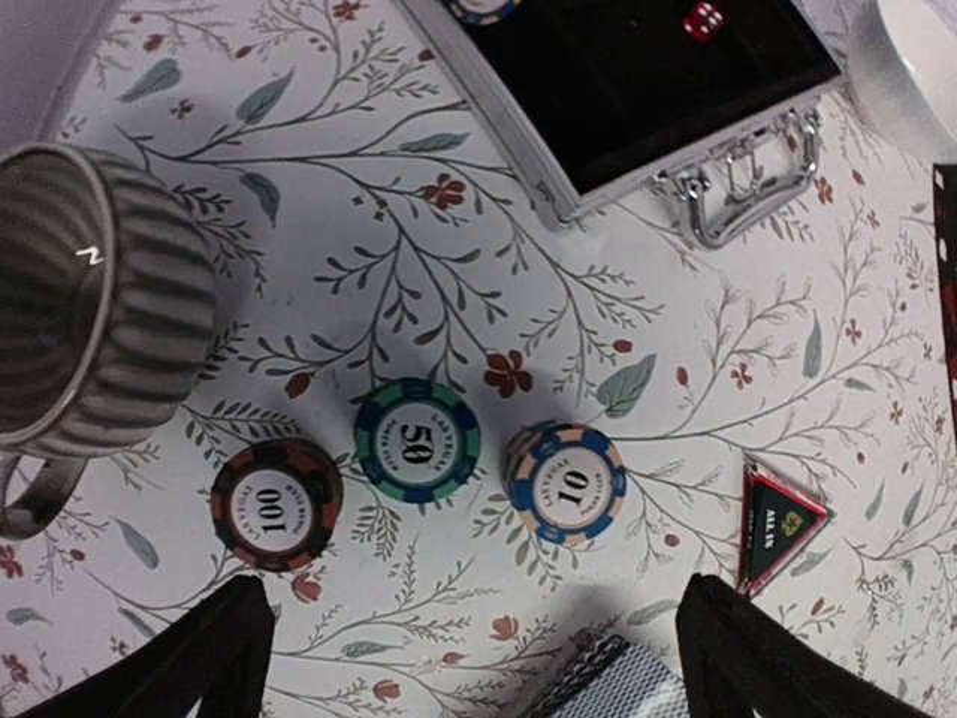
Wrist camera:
Does `assert z(the striped mug) >= z(the poker chip seen at 416,433)` pass, with z the distance along the camera's optical axis?
1: yes 2: no
Answer: 2
Which of the poker chip seen at 416,433 or the striped mug could a straight wire from the camera reach using the shorter length?
1: the striped mug 2: the poker chip
Answer: 1
If I drag the striped mug straight away from the poker chip seen at 416,433, which way does it move in the image, left or right?
1: left 2: right
Answer: 1
If the striped mug and the poker chip seen at 416,433 were packed into a tray keeping their left-to-right order from the photo, which end would the striped mug go in, left or right?
1: left 2: right
Answer: 1
